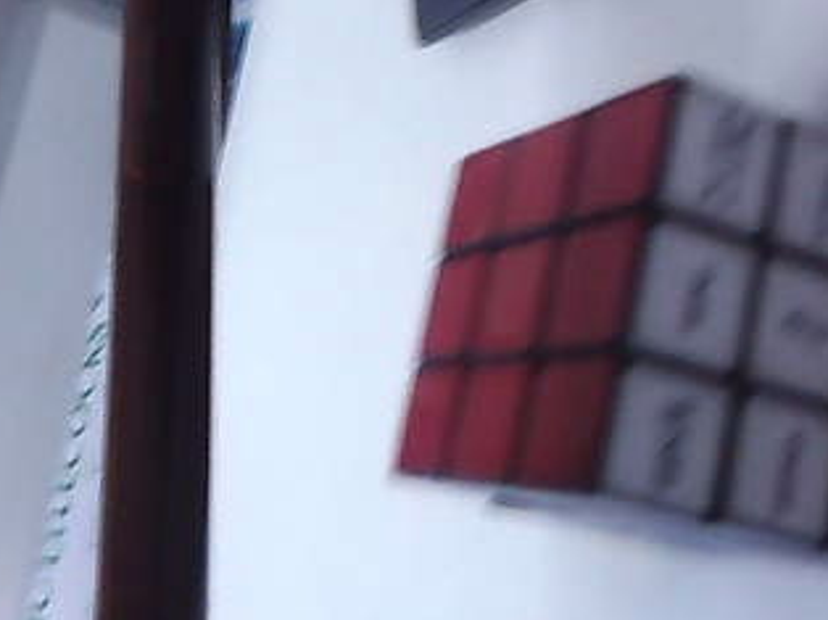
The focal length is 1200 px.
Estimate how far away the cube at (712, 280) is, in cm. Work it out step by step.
Physical size ≈ 5.6 cm
Opposite edges: (667, 519), (746, 104)
Apparent size = √((746 - 667)² + (519 - 104)²) = 422 px
Depth = focal length · physical size / apparent size = 1200 · 5.6 / 422 = 15.9 cm
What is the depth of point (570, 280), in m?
0.164
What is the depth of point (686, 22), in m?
0.256
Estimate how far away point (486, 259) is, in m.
0.188
